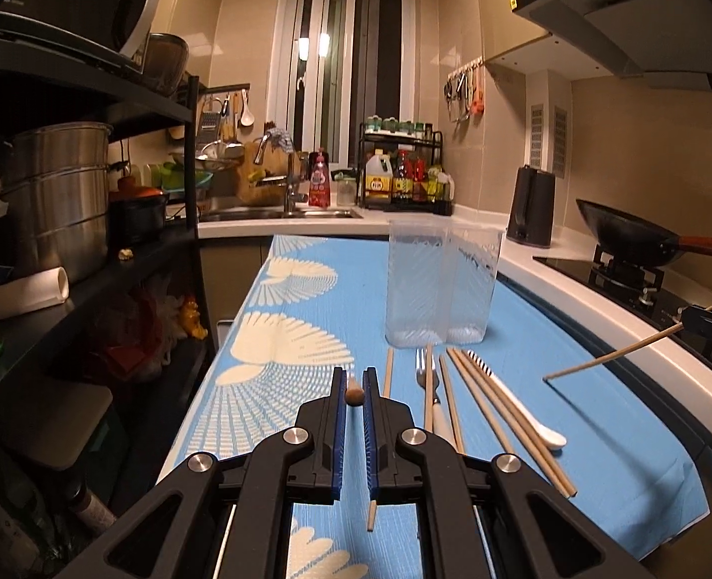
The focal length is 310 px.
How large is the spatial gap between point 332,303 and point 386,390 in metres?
0.223

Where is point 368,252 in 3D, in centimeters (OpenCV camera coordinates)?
(3.2, -9.3, 76.8)

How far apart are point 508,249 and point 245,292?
0.835m

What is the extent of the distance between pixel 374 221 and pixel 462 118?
67.8cm

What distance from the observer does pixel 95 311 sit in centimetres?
36.5

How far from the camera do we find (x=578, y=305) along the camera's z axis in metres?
0.429

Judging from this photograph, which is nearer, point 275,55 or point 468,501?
point 468,501

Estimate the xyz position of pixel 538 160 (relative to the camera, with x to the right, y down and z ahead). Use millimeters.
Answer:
(740, -530, 1013)

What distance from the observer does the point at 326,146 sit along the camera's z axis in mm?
1510

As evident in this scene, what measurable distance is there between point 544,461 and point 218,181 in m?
1.575

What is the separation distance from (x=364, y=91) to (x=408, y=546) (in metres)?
1.770

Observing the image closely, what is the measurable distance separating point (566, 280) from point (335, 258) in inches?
20.87

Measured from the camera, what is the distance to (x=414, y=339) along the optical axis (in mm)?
388

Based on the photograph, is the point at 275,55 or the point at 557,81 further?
the point at 275,55

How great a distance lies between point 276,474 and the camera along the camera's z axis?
6.1 centimetres

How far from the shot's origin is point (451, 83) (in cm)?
119.3

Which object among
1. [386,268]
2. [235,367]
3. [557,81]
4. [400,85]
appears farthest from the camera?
[400,85]

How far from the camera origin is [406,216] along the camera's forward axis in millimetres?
1258

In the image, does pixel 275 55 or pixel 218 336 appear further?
pixel 275 55

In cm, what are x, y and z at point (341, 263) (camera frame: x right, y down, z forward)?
(-3.2, -6.0, 70.0)

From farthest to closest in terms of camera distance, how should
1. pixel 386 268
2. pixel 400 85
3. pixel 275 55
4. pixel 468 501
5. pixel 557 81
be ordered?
pixel 400 85, pixel 275 55, pixel 557 81, pixel 386 268, pixel 468 501

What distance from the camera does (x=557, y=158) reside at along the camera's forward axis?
37.87 inches

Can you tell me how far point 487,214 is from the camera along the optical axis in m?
1.156
